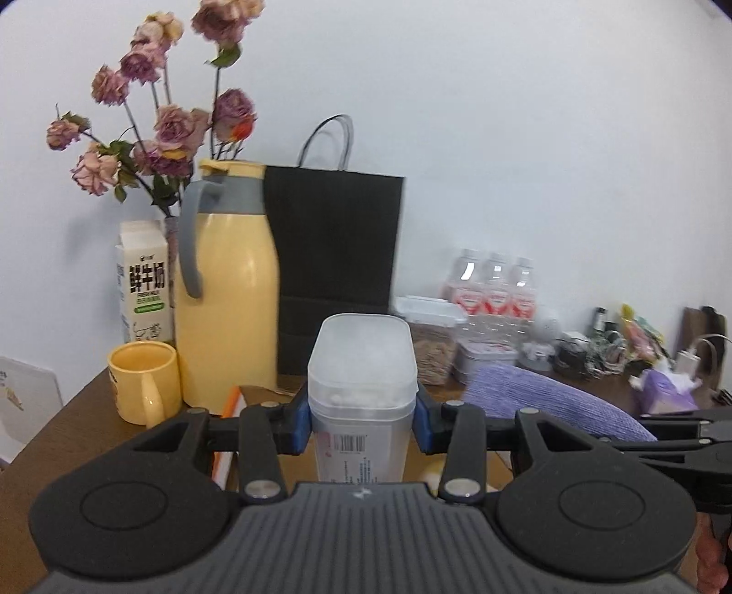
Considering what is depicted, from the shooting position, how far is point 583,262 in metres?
0.680

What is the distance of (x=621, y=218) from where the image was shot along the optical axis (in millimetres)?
663

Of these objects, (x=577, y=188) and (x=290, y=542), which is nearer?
(x=290, y=542)

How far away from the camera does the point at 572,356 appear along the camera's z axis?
0.657 meters

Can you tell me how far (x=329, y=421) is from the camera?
0.112 metres

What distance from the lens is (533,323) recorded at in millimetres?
657

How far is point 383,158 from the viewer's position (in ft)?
1.928

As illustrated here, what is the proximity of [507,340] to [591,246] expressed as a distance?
328 mm

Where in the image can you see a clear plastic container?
(361,389)

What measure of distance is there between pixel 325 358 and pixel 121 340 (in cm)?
71.6

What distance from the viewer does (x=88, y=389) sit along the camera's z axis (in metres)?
0.370

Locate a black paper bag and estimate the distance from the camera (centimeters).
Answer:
(336, 270), 52.0 centimeters

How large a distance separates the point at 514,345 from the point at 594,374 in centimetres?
22.8

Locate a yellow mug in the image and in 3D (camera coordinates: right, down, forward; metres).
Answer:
(144, 381), at (-0.244, 0.085, 0.316)

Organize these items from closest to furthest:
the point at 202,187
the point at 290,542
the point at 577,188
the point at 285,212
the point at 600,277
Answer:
the point at 290,542 < the point at 202,187 < the point at 285,212 < the point at 577,188 < the point at 600,277

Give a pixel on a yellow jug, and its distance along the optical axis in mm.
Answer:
(228, 292), 366 mm

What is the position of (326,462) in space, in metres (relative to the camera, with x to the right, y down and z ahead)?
(-0.015, 0.061, 0.123)

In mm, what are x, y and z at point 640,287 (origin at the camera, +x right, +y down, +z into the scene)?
(767, -50, 719)

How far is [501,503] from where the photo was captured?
53 mm

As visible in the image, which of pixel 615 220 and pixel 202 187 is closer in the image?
pixel 202 187

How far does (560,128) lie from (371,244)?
530 millimetres
